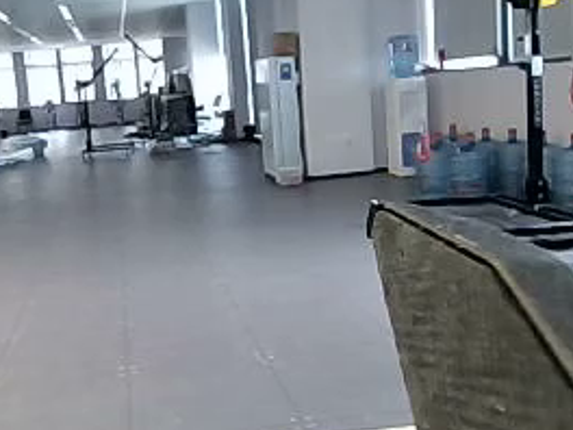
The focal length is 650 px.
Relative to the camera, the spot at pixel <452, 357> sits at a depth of 0.082 metres.
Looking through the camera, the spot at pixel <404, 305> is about 0.094 metres away.
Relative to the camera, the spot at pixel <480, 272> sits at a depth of 0.076 metres.
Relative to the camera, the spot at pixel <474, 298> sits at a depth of 0.077 metres.
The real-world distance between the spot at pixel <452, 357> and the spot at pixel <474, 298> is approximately 0.009 metres.
